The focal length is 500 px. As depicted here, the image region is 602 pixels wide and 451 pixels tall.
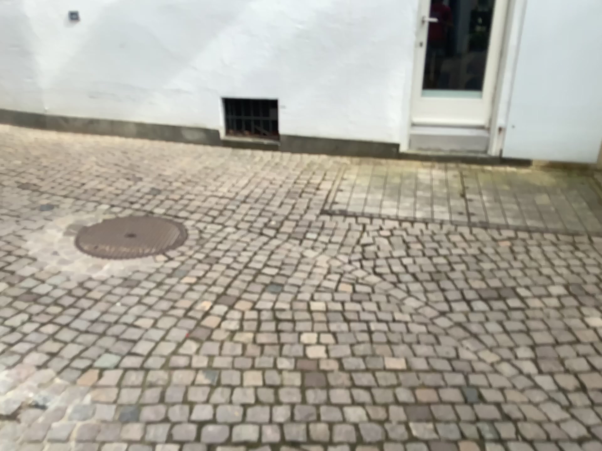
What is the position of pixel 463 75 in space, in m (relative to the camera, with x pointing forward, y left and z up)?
(4.68, -1.58, 1.42)

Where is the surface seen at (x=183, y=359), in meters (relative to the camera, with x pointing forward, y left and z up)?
(2.19, 0.50, -0.59)

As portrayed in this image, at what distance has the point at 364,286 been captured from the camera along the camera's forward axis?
9.36 ft

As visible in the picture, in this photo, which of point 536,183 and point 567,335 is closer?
point 567,335

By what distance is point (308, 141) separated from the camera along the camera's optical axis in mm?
4973

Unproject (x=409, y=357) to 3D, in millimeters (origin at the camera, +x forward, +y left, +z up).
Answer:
(2275, -519, -602)

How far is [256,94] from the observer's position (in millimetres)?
4887

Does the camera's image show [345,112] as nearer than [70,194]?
No

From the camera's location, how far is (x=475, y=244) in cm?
332

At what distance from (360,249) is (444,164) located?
1.76 meters

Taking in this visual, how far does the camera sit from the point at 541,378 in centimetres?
218

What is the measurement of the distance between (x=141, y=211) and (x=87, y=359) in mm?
1804

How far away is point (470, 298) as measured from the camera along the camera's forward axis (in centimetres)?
275

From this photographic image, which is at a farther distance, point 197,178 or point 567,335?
point 197,178

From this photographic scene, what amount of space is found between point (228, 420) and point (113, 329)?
2.73 feet

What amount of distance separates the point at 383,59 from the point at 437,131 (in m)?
0.85

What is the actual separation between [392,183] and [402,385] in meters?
2.42

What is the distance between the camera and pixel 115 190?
4.15m

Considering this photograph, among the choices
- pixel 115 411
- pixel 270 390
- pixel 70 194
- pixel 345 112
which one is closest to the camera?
pixel 115 411

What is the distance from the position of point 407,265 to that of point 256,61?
2.70 m

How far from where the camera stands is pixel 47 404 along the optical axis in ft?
6.26

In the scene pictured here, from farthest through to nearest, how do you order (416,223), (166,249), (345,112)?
1. (345,112)
2. (416,223)
3. (166,249)

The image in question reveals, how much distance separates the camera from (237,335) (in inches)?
93.3
